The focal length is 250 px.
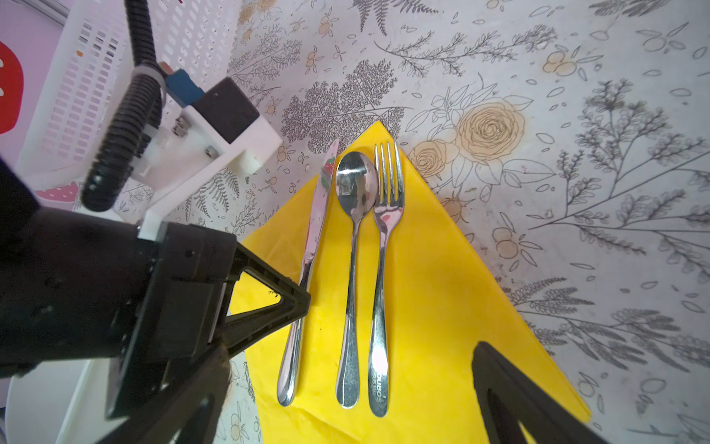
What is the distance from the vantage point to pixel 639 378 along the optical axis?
0.111 metres

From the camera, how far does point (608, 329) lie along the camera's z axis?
0.119 m

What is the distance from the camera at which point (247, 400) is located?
0.205 m

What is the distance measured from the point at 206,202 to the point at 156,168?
0.572 ft

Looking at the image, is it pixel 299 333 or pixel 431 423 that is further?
pixel 299 333

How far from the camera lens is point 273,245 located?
0.223 metres

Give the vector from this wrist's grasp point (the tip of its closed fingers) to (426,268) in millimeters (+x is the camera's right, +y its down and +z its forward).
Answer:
(49, -19, 65)

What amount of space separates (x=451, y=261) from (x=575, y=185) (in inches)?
2.98

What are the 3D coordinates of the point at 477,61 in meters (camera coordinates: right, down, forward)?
(0.089, -0.102, 0.175)

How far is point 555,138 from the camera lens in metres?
0.144

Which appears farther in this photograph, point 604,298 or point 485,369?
point 604,298

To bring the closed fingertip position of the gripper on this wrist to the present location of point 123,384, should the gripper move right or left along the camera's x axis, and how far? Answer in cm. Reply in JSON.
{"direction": "left", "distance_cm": 7.5}

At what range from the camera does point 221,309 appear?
5.18 inches

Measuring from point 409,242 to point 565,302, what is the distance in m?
0.085

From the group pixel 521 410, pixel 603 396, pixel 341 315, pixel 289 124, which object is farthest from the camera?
pixel 289 124

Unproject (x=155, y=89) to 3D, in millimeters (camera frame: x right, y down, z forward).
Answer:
(-94, -57, 120)

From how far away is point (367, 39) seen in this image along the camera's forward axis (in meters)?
0.227

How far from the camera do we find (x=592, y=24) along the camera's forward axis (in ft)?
0.484

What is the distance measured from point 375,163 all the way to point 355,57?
0.110 metres

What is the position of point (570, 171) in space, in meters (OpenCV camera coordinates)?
(0.121, -0.023, 0.138)

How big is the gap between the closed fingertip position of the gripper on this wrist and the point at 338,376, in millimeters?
94

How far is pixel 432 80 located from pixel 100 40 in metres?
0.487

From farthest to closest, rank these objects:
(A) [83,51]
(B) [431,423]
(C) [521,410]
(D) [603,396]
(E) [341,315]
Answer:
(A) [83,51] > (E) [341,315] > (B) [431,423] > (D) [603,396] > (C) [521,410]

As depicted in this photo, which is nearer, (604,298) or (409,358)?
(604,298)

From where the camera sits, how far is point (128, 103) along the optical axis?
107 mm

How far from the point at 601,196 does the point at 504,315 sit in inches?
3.02

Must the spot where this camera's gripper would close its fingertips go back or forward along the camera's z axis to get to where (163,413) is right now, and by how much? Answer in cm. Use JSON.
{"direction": "back", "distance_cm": 3.1}
